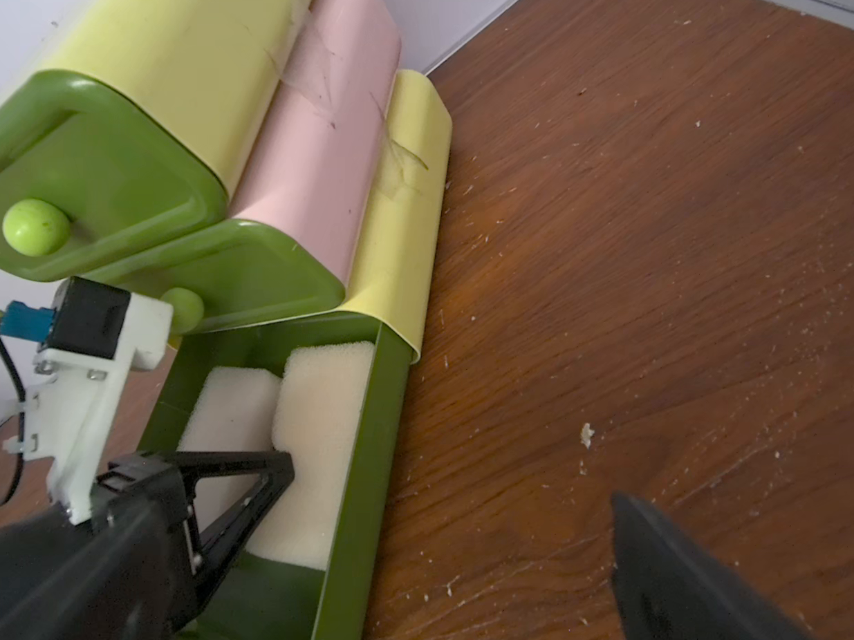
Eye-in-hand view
from the fingertips, is the sponge at 326,375 under 30 centimetres away
Write 1 for yes and 0 for no. -> 1
